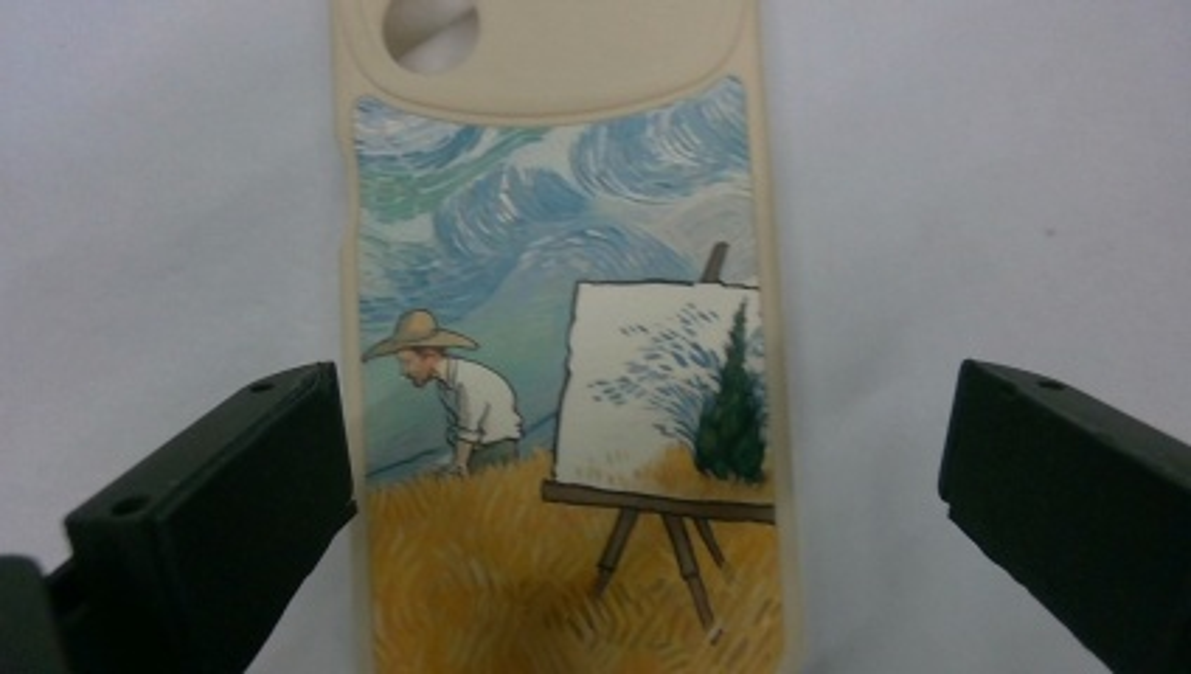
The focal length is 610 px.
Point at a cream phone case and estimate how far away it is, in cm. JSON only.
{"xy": [563, 386], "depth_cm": 11.4}
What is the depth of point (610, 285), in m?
0.116
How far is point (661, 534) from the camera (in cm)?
11.2
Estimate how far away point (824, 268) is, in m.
0.126
